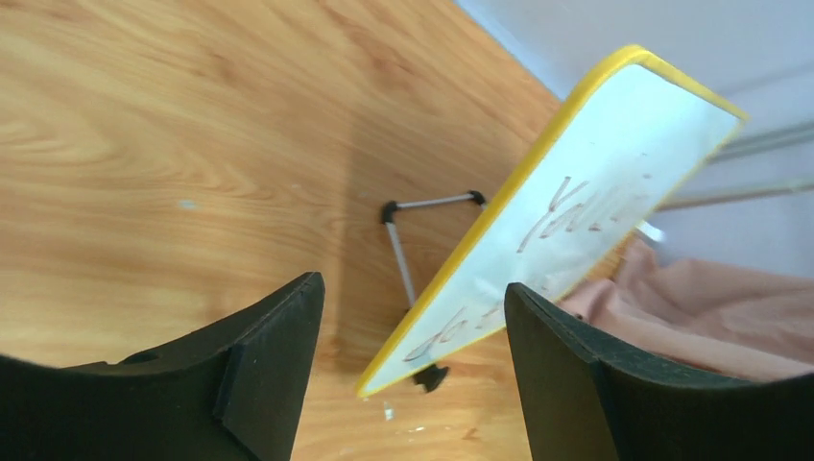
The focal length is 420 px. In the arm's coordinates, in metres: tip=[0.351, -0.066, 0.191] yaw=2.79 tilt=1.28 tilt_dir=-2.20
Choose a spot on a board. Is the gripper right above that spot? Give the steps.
Board: at (636, 129)
Spot straight below the gripper: (230, 316)
Gap right in the image ≈ 0.117 m
Gap up in the image ≈ 0.094 m
Image right, in the arm's axes = (cos(yaw), sin(yaw)) = (cos(2.79), sin(2.79)) = (-0.939, 0.344)
Image up, in the arm's axes = (-sin(yaw), cos(yaw)) = (-0.344, -0.939)
Move = gap right × image right + gap up × image up = 0.117 × (-0.939, 0.344) + 0.094 × (-0.344, -0.939) = (-0.142, -0.048) m
Target = tip + move = (0.351, -0.066) + (-0.142, -0.048) = (0.209, -0.114) m
Distance to move = √((-0.142)² + (-0.048)²) = 0.150 m
Lined up (within 0.02 m)? 0.150 ≥ 0.02, so no
